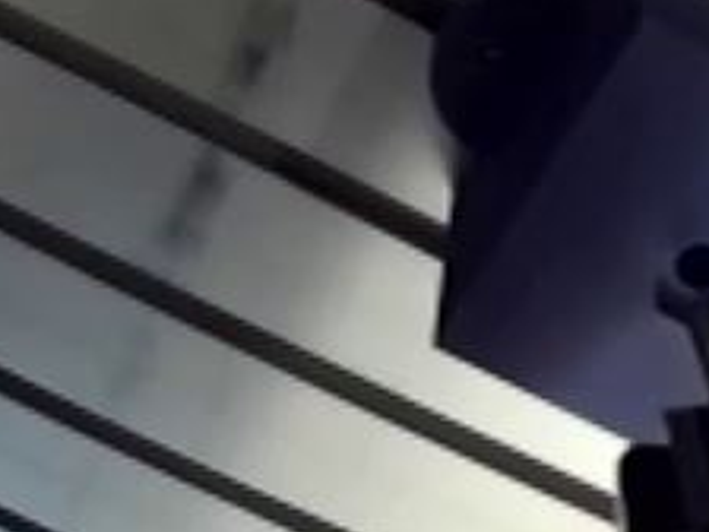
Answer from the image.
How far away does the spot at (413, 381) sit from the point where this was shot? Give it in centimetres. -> 31.7
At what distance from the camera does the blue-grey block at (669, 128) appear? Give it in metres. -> 0.202
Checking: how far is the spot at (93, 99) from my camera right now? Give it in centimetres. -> 29.1
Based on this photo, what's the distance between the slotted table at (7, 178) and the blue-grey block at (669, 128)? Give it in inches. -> 6.9
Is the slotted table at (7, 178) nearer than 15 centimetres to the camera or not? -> no
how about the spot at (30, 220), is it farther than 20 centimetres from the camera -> yes
